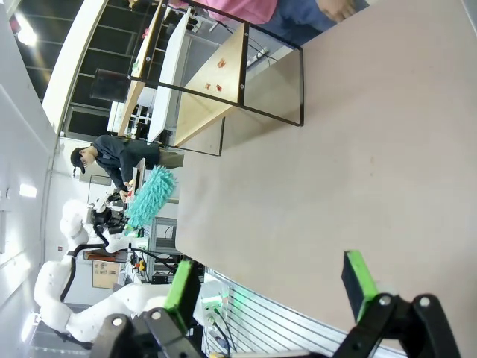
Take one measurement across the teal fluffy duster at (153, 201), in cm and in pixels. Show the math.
Real span ≈ 10.0 cm
Edges: (139, 191), (162, 207)
Apparent span = sqrt((162 - 139)^2 + (207 - 191)^2) = 28 px
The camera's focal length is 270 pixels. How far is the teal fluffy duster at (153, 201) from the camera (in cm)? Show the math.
Distance = focal length * real span / apparent span = 270 * 10.0 / 28 = 96.4 cm
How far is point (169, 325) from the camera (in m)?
0.095
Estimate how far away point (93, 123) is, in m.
4.594
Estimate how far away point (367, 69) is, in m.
0.414
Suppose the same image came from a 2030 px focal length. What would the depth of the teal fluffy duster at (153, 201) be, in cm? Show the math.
Distance = focal length * real span / apparent span = 2030 * 10.0 / 28 = 725.0 cm
